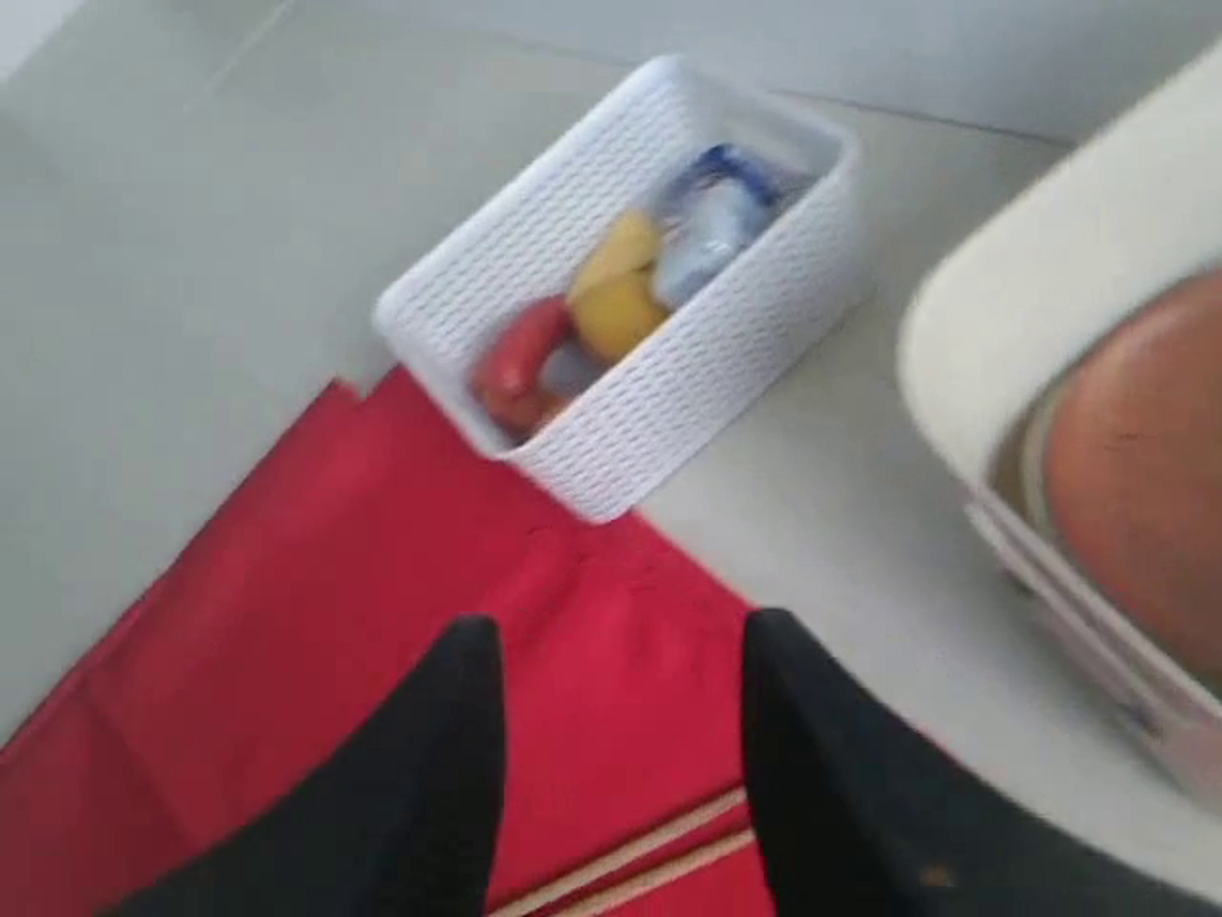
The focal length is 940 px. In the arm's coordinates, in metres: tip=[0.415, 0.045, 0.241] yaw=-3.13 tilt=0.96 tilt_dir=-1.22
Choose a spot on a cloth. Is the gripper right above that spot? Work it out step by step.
Cloth: pixel (371, 533)
Where the gripper would land: (923, 872)
Gap right in the picture ≈ -0.264 m
Gap up in the picture ≈ 0.173 m
Picture right, in the arm's axes = (cos(yaw), sin(yaw)) = (cos(-3.13), sin(-3.13)) = (-1.000, -0.012)
Picture up, in the arm's axes = (-sin(yaw), cos(yaw)) = (0.012, -1.000)
Move = gap right * picture right + gap up * picture up = -0.264 * (-1.000, -0.012) + 0.173 * (0.012, -1.000) = (0.266, -0.170) m
New position = tip + move = (0.415, 0.045) + (0.266, -0.170) = (0.681, -0.125) m
Length of the move = sqrt(0.266^2 + (-0.170)^2) = 0.316 m
Lined up (within 0.02 m)? 0.316 >= 0.02, so no
